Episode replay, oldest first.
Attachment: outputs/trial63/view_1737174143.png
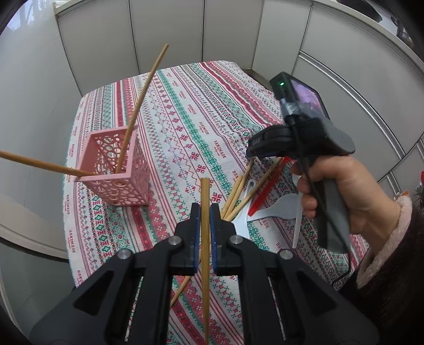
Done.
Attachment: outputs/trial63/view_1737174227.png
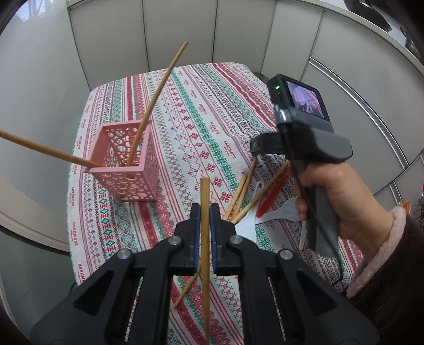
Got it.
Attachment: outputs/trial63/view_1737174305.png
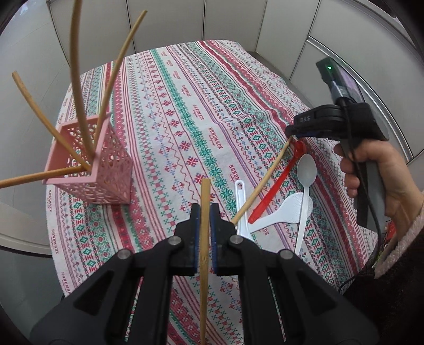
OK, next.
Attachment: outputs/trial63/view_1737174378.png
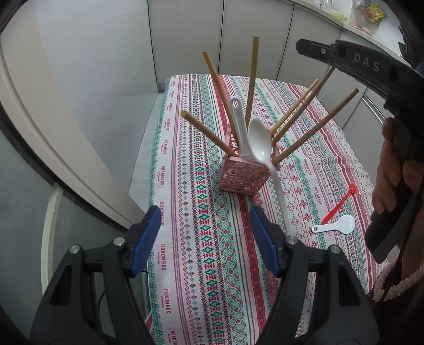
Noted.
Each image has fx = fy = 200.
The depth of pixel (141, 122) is 708 mm.
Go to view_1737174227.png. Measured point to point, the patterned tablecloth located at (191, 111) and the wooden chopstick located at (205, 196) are 298 mm apart.
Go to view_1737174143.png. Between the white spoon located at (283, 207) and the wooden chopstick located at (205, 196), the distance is 197 mm.
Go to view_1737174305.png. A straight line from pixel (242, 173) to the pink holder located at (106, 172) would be 177 mm long.
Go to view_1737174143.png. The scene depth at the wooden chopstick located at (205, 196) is 111 mm.
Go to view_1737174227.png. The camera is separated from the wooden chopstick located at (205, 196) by 110 mm.
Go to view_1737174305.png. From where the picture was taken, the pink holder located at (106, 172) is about 137 mm away.
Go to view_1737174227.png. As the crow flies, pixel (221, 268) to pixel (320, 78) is 988 mm.
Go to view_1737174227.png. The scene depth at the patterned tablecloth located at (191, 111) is 366 mm.
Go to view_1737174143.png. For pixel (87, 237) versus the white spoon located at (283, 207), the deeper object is the white spoon located at (283, 207).
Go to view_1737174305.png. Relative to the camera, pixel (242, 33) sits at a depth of 789 mm.
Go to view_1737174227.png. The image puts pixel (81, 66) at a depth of 573 mm.
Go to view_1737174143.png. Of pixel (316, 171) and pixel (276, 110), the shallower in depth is pixel (316, 171).
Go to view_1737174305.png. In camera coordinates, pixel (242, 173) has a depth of 237 mm.
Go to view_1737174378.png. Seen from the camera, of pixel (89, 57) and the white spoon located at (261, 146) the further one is pixel (89, 57).
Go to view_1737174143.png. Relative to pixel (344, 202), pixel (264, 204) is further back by 129 mm.
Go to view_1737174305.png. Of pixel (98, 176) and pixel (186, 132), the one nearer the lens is pixel (98, 176).
